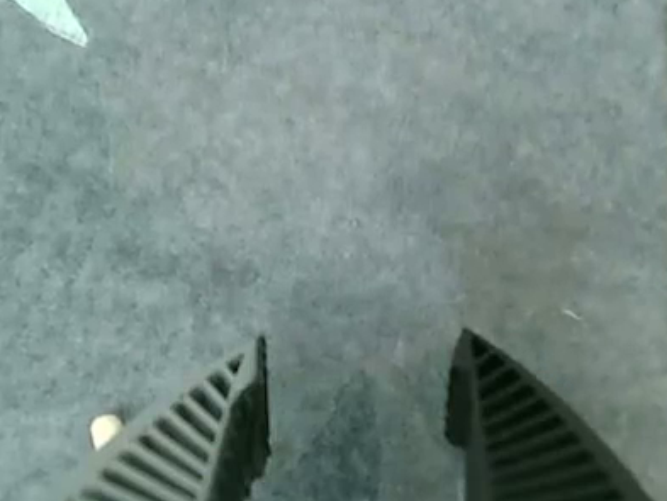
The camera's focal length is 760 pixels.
Can you tell me which is farther away, the spot at (55, 168) or the spot at (538, 31)?

spot at (538, 31)

Can you tell me which is farther away, the spot at (228, 442) or the spot at (7, 287)?

spot at (7, 287)

What's the distance to the spot at (389, 34) from the camera position? Give it in inches.

7.2

what depth is the spot at (153, 192) at
Give it in inches.

6.5

